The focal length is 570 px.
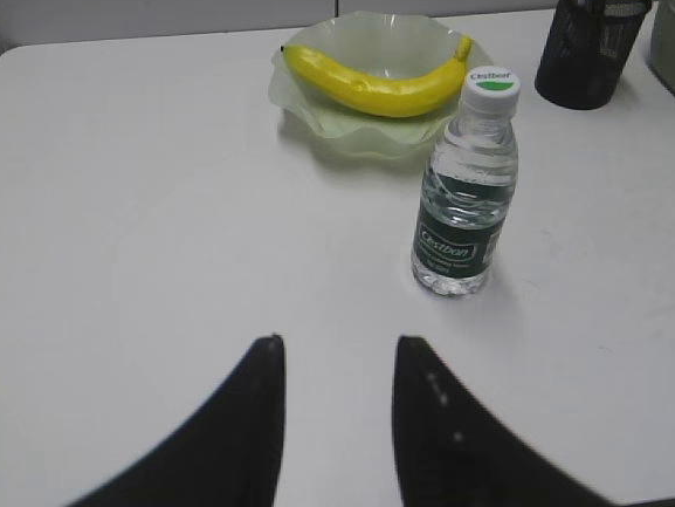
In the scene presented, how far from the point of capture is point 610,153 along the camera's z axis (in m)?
0.535

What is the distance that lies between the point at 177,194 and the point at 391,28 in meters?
0.289

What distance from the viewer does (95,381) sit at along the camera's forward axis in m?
0.387

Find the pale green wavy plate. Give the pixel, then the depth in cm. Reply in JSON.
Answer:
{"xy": [302, 88], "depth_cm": 56.1}

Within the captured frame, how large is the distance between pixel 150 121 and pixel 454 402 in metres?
0.538

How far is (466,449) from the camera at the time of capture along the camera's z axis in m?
0.079

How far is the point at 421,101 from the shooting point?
1.773 feet

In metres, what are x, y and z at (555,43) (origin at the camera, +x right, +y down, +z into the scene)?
(0.211, -0.203, 0.557)

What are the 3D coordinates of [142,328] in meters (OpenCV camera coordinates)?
(-0.139, 0.053, 0.412)

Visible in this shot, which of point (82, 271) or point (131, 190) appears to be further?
point (131, 190)

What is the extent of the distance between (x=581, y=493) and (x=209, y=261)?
403 mm

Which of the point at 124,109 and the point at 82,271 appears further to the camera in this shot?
the point at 124,109

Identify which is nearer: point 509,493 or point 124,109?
point 509,493

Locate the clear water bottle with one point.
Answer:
(466, 187)

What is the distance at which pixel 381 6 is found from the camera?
69.1 cm

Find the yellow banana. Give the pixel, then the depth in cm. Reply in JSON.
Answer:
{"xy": [374, 84], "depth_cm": 54.4}

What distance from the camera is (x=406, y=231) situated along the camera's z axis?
0.473 metres

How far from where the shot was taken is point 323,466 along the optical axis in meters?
0.352

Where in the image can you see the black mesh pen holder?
[591, 43]

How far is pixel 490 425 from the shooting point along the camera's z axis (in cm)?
8.6

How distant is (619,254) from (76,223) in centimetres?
43.8
